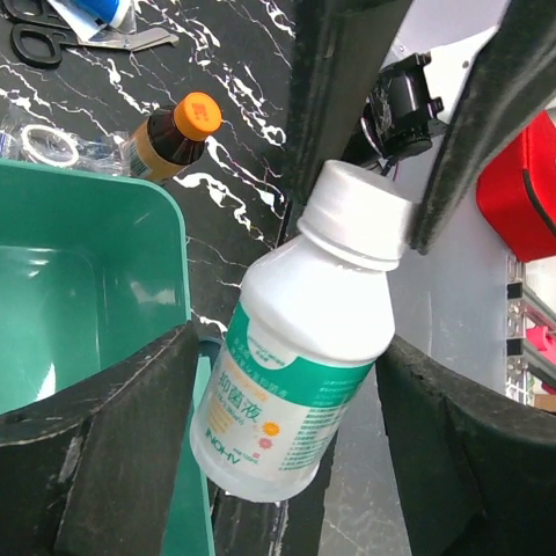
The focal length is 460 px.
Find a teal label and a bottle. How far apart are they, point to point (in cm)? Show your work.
Teal label: pixel (301, 381), depth ≈ 11.5 cm
Bottle: pixel (312, 324), depth ≈ 11.0 cm
Gap in the image plane ≈ 1.5 cm
Depth gap = 11.5 - 11.0 = 0.5 cm
Total distance = √(gap in the image plane² + depth gap²) = √(1.5² + 0.5²) = 1.6 cm
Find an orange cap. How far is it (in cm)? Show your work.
Location: (198, 118)
Edges: (181, 100), (213, 132)
Size in pixels = √((213 - 181)² + (132 - 100)²) = 45 px
Actual size ≈ 2.8 cm
Depth = focal length × actual size / size in pixels = 460 × 2.8 / 45 = 28.6 cm
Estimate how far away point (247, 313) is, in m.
0.120
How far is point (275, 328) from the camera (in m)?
0.112
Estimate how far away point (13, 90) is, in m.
0.319
